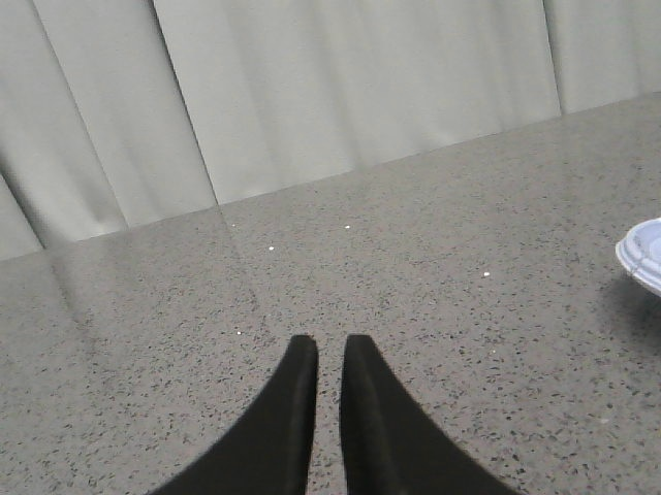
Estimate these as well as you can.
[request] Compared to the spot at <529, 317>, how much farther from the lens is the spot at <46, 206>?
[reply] It's 37.6cm farther away.
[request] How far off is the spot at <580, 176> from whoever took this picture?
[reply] 43.0cm from the camera.
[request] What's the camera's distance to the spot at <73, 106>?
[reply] It's roughly 59.7cm from the lens.
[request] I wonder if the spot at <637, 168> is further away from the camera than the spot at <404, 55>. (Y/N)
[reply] N
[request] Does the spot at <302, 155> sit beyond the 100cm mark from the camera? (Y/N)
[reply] N
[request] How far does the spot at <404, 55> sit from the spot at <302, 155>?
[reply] My estimate is 16.9cm.
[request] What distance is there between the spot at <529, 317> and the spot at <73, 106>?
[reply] They're about 55.1cm apart.
